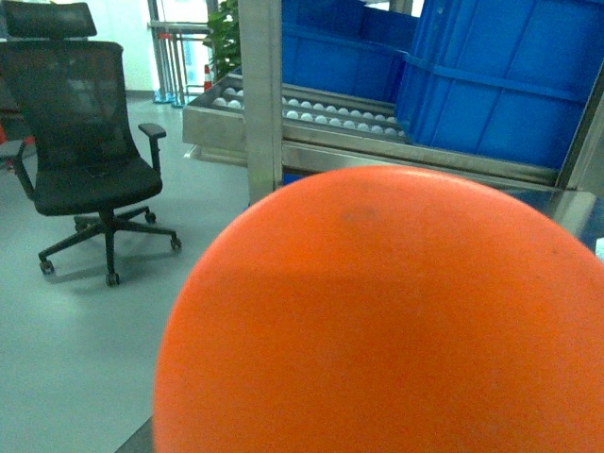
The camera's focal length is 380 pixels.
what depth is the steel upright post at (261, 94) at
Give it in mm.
651 mm
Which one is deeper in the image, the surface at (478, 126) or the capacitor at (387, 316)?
the surface at (478, 126)
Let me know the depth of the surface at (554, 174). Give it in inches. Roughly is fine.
31 in
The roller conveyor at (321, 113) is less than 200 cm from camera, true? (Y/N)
Y
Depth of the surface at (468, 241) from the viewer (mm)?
74 mm
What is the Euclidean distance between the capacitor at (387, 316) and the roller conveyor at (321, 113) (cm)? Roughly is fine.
102 cm
